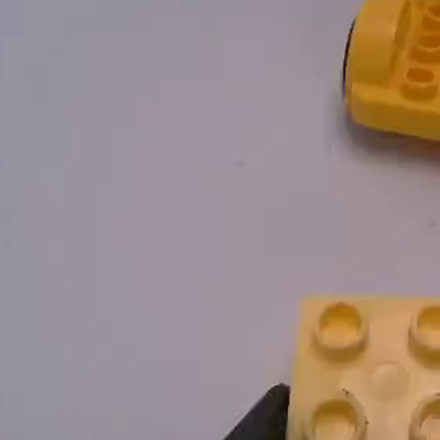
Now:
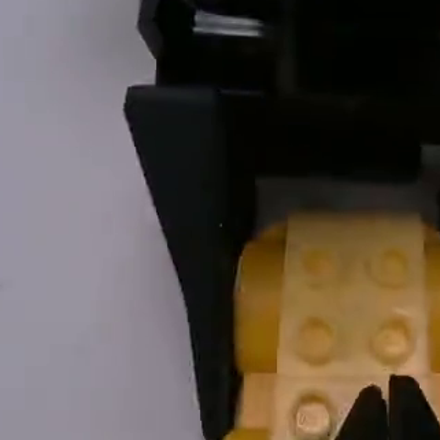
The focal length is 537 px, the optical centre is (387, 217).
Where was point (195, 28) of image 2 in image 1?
out of view
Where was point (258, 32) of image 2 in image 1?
out of view
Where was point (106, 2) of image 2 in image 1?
out of view
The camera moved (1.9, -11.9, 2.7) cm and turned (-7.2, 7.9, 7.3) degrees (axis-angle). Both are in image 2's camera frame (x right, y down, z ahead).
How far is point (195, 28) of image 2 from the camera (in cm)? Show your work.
Match in image 1: out of view, so can't triangulate
Estimated depth ≈ 12.2 cm
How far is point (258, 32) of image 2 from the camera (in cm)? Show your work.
Match in image 1: out of view, so can't triangulate
Estimated depth ≈ 12.1 cm
